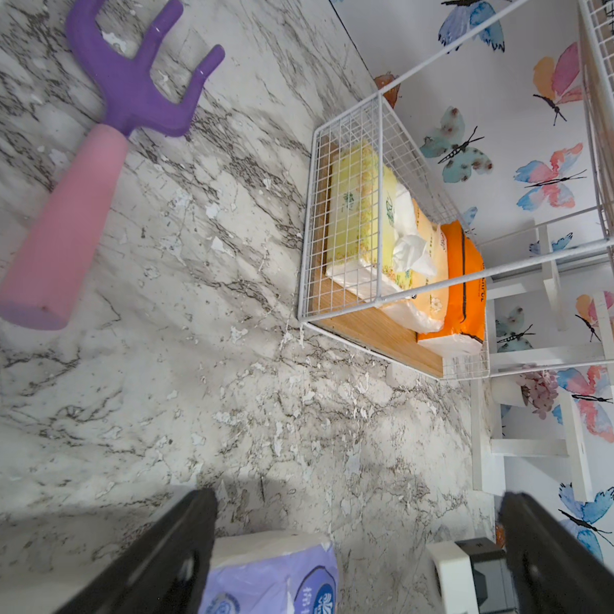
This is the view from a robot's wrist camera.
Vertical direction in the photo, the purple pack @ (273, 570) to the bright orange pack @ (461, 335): up.
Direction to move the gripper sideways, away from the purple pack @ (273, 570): right.
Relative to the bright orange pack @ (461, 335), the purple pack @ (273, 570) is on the left in the image.
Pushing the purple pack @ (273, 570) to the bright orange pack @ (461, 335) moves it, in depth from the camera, farther
